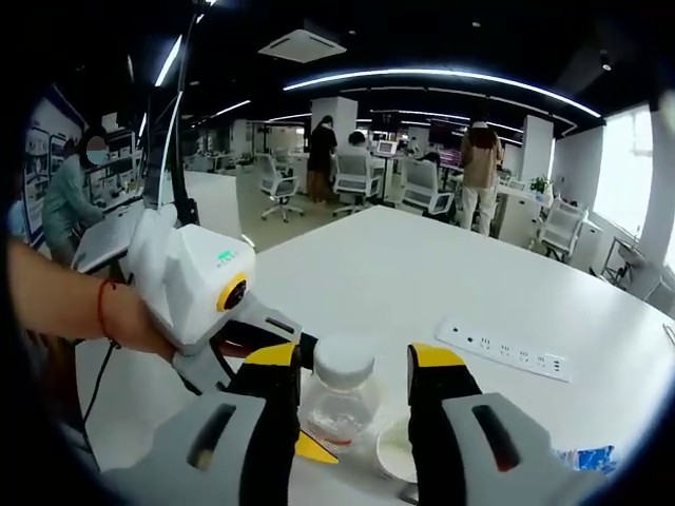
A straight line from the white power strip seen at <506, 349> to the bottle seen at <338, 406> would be 33.3 cm long.
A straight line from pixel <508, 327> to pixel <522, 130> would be 623.9 cm long.
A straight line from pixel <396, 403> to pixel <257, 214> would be 316.5 cm long.
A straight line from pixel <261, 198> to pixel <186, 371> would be 397.2 cm long.
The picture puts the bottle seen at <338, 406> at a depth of 10.7 cm.
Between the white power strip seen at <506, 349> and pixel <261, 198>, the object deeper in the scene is pixel <261, 198>.
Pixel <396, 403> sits 21.9 cm from the camera.
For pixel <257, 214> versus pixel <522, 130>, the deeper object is pixel <522, 130>.
